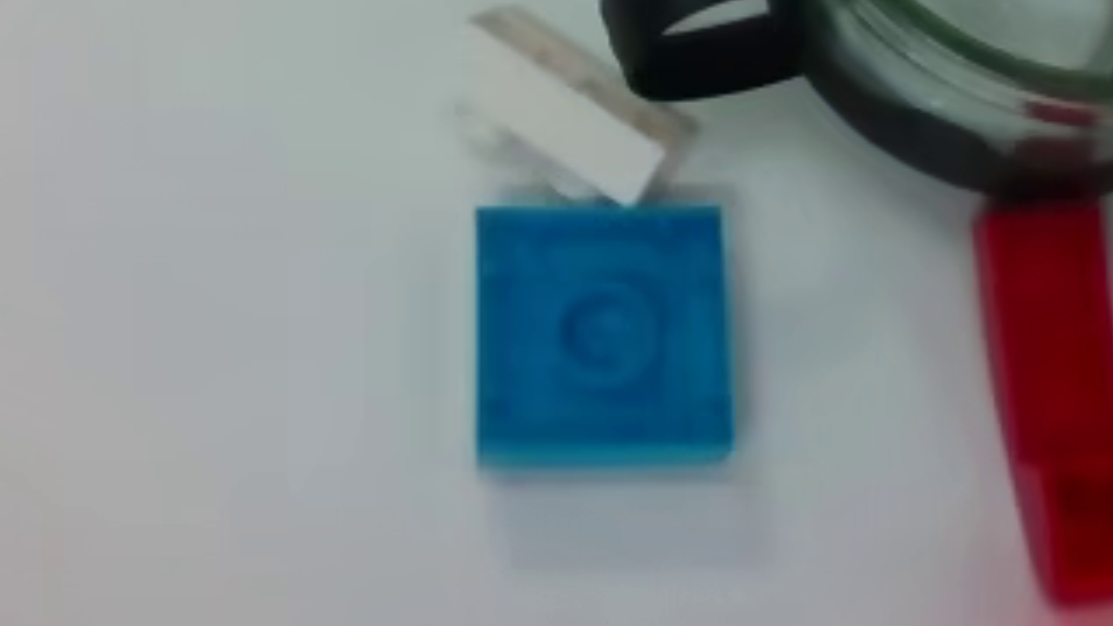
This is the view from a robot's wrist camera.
Would you mind estimating how wide the blue block is? Tell me briefly.
Somewhere near 3.2cm.
depth of the blue block
Tell me briefly.
27.5cm.
